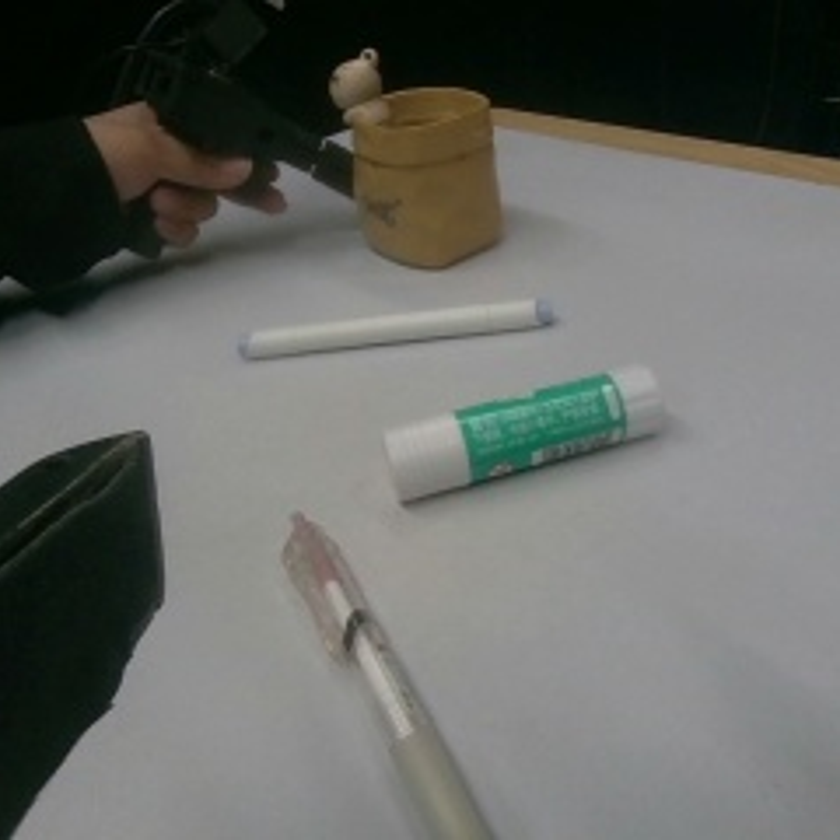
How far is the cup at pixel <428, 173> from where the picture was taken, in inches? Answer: I'd estimate 15.1 in.
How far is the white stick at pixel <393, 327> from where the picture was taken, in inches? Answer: I'd estimate 13.6 in.
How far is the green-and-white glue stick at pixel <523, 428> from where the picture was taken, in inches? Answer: I'd estimate 10.0 in.
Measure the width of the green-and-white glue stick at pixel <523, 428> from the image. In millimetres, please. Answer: Looks like 22 mm.
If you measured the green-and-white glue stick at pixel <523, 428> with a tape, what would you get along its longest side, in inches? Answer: Looks like 3.8 in.
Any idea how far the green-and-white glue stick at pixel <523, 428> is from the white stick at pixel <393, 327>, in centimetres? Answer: Estimated: 11.5 cm.
